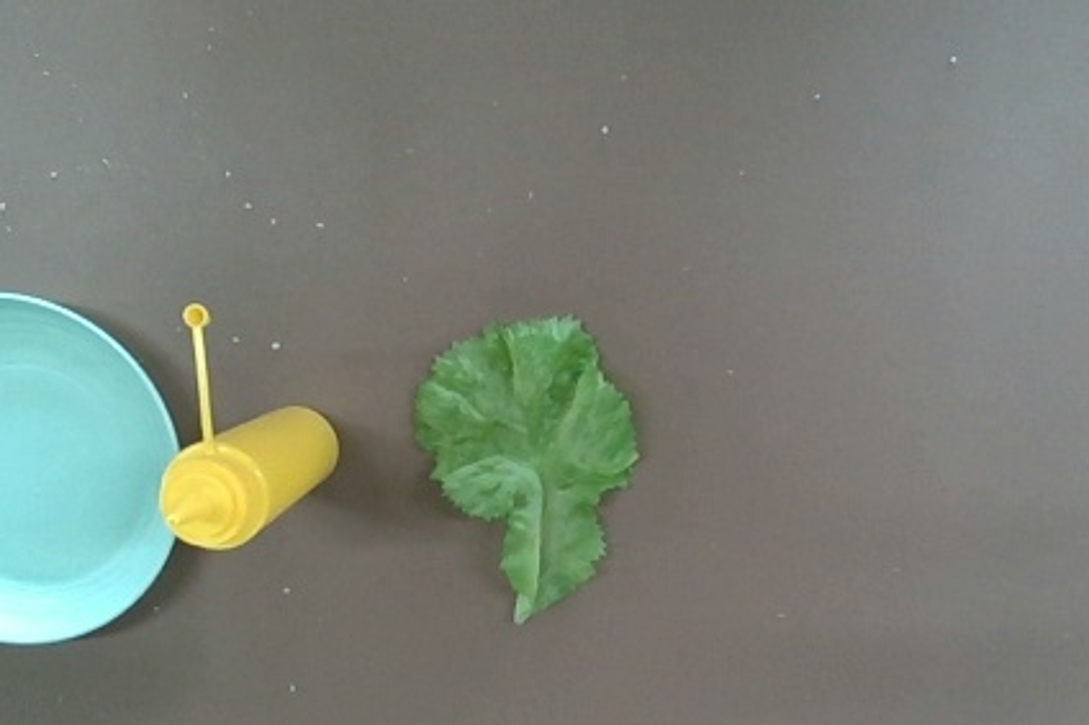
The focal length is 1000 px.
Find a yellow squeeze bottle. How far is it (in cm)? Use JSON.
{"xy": [252, 471], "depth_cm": 42.9}
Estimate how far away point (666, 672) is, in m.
0.582
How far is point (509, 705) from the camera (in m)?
0.589
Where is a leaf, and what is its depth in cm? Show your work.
Location: (525, 428)
Edge pixels: (472, 338), (600, 558)
Size in pixels = sqrt((600 - 472)^2 + (558 - 338)^2) = 255 px
Actual size ≈ 14.2 cm
Distance = focal length * actual size / size in pixels = 1000 * 14.2 / 255 = 55.7 cm
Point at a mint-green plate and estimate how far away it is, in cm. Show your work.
Location: (6, 446)
Edge pixels: (5, 294), (5, 641)
Size in pixels = 641 - 294 = 347 px
Actual size ≈ 19.6 cm
Distance = focal length * actual size / size in pixels = 1000 * 19.6 / 347 = 56.5 cm
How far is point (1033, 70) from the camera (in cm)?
51.7
